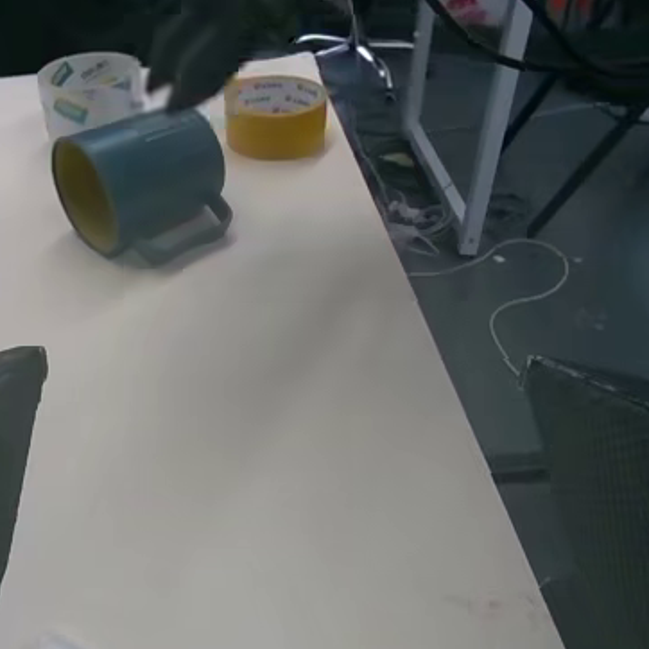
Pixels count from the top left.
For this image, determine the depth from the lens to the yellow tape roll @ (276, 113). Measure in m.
Somewhere near 0.59 metres.

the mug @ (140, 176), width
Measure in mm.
My estimate is 112 millimetres.

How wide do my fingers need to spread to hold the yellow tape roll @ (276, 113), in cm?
About 8 centimetres, judging by the image.

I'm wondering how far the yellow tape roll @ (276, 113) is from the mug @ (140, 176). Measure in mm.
I'd say 185 millimetres.

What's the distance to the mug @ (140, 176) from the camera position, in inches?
Depth: 18 inches.

